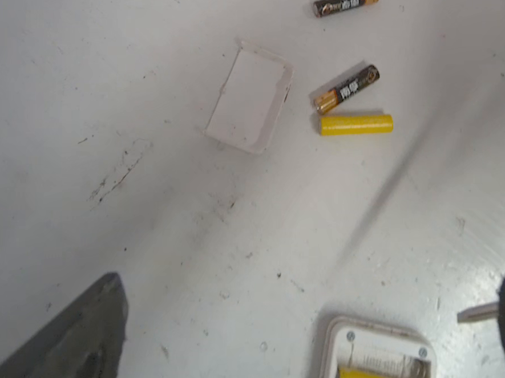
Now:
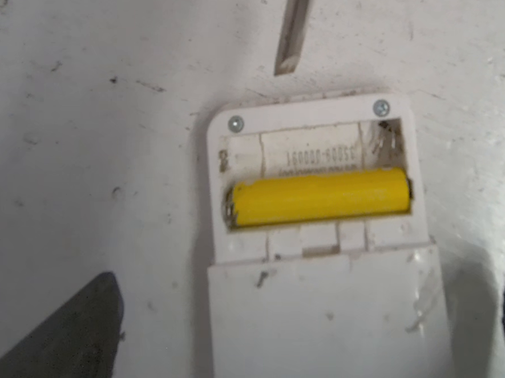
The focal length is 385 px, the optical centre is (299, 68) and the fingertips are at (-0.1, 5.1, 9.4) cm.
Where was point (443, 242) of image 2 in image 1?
out of view
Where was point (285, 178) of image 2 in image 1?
[364, 373]
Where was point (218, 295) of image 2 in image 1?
out of view
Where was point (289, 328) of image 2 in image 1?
out of view
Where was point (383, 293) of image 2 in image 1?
out of view
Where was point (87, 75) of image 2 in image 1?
[264, 266]
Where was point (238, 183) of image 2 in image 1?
[341, 368]
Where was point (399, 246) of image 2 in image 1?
out of view
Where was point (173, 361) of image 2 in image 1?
out of view
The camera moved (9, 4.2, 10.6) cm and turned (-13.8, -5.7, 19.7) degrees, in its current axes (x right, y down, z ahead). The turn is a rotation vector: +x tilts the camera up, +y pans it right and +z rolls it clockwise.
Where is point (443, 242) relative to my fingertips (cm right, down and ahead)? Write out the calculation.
In image 1: out of view, so can't triangulate
Depth ≈ 10.3 cm
Right of the camera ≈ 3.8 cm
Down from the camera ≈ 4.3 cm
From the fingertips = (right, down, depth) - fingertips = (3.8, 4.3, 10.3) - (-0.1, 5.1, 9.4) = (3.9, -0.8, 0.9) cm
Between the fingers? maybe
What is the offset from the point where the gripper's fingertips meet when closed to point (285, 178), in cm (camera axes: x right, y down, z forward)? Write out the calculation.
In image 1: (364, 373)
Lens distortion: small
With the camera's turn undone = (364, 373) rotated by (13.8, 5.7, -19.7) degrees = (467, 213)
Shift in x = 467 - 285 = 182 px
Pixels from centre = 467 - 299 = 168 px
Depth = (focal length × move right - pixels from centre × move ahead) / shift = (385 × 9 - 168 × 10.6) / 182 = (3465 - 1780.8) / 182 = 1684.2 / 182 = 9.3 cm
Right of the camera = (x - centre x) × depth / focal length = (285 - 299) × 9.3 / 385 = -0.3 cm
Down from the camera = (y - centre y) × depth / focal length = (178 - 68) × 9.3 / 385 = 2.7 cm
From the fingertips = (right, down, depth) - fingertips = (-0.3, 2.7, 9.3) - (-0.1, 5.1, 9.4) = (-0.2, -2.4, -0.1) cm
Between the fingers? no
